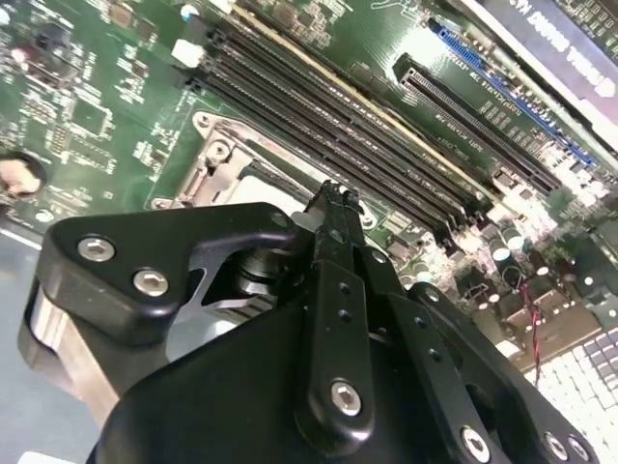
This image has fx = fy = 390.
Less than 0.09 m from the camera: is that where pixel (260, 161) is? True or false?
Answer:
False
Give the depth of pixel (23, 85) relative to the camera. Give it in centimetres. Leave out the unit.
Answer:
16.7
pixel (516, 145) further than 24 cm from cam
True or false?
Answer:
False
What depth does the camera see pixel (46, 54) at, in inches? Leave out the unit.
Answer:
6.0
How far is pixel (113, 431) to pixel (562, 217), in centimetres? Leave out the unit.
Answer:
21.0
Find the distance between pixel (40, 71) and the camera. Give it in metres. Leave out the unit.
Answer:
0.150
